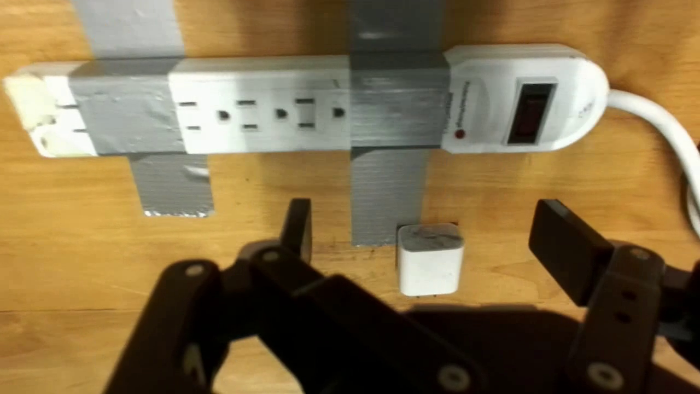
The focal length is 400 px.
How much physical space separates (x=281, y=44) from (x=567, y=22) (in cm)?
13.9

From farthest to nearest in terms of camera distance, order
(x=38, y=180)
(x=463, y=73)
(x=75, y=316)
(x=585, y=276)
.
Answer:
1. (x=75, y=316)
2. (x=38, y=180)
3. (x=463, y=73)
4. (x=585, y=276)

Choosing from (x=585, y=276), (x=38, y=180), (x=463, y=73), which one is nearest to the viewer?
(x=585, y=276)

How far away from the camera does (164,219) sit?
0.256 metres

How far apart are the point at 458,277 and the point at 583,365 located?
20.5 cm

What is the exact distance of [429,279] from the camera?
275 millimetres

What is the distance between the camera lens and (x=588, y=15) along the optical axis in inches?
7.56

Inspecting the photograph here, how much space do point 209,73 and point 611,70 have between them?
7.93 inches

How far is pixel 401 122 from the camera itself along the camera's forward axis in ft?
0.651

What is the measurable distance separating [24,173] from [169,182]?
83 millimetres

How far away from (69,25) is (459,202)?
0.228m

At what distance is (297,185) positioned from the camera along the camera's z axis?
24.4 centimetres

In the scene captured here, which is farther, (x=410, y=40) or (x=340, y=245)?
(x=340, y=245)

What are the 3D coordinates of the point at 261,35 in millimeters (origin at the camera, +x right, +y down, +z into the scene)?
(-44, -80, 196)

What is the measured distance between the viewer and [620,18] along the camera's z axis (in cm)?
19.2

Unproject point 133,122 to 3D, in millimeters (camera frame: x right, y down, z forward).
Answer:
(-109, -38, 201)

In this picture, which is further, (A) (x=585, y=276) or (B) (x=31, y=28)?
(B) (x=31, y=28)

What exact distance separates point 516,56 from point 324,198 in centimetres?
13.1

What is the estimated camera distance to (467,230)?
0.860 ft

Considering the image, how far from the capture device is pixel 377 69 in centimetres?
18.8

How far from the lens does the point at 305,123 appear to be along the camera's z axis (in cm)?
20.4

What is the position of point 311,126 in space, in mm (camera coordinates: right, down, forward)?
(-20, -37, 204)

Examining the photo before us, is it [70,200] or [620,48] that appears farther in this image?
[70,200]
